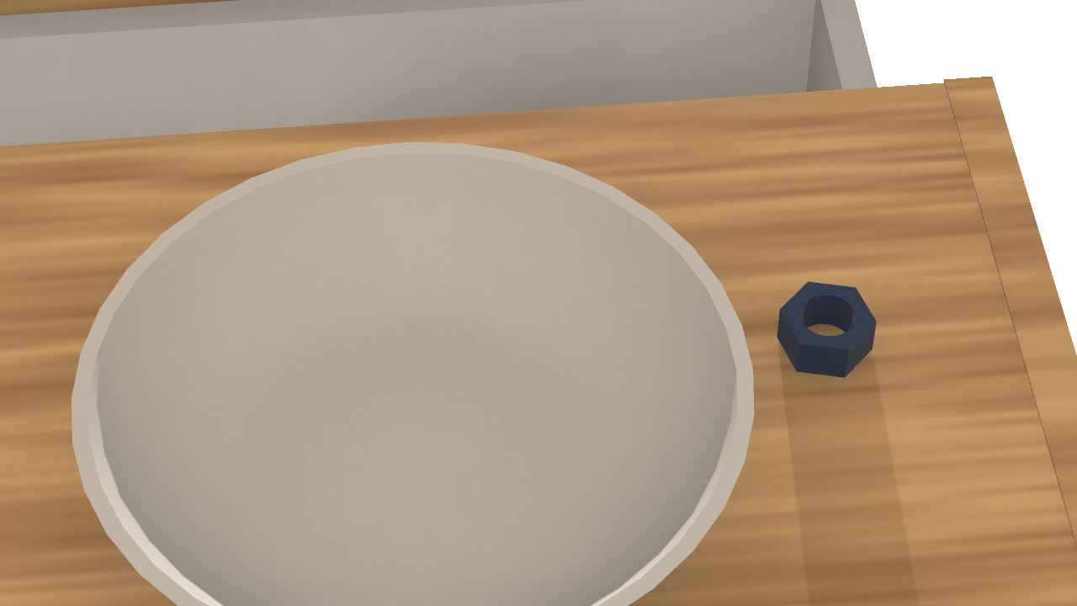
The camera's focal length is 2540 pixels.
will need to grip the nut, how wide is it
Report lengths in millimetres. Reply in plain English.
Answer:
Probably around 18 mm.
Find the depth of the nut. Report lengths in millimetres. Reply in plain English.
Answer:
Depth: 491 mm.
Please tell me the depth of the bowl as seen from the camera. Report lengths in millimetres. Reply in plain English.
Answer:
Depth: 479 mm.
